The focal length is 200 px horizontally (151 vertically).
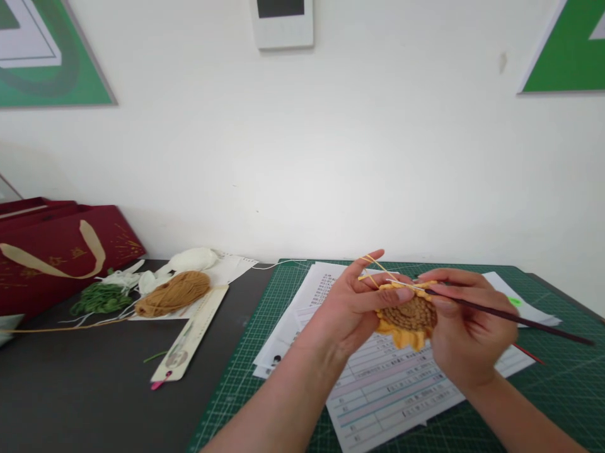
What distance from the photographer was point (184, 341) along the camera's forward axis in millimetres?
336

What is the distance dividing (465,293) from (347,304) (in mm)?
104

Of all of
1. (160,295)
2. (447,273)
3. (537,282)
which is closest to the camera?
(447,273)

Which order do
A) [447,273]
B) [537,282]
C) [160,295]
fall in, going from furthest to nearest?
[537,282], [160,295], [447,273]

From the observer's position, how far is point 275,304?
0.40 metres

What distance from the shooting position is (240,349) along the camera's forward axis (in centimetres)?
31.0

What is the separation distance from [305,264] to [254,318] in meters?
0.20

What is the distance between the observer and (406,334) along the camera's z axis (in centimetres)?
20.7

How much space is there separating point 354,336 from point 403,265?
14.30 inches

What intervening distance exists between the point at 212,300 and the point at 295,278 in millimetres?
173

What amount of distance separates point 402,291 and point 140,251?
0.69 metres

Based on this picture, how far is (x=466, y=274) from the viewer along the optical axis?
184 mm

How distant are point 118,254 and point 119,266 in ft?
0.14

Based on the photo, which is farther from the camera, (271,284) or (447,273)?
(271,284)

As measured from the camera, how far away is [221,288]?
0.45 metres

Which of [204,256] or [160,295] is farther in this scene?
[204,256]

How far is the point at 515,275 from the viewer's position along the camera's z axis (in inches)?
17.27

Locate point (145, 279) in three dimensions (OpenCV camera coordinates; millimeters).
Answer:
(-355, 158, 479)

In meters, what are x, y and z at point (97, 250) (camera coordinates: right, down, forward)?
(-0.468, 0.073, 0.490)

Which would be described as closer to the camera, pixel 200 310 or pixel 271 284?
pixel 200 310

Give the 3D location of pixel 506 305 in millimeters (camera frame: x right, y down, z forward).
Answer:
(161, 83, 149)

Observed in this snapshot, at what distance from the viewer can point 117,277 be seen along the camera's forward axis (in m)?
0.47

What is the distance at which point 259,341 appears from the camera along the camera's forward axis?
0.32 meters
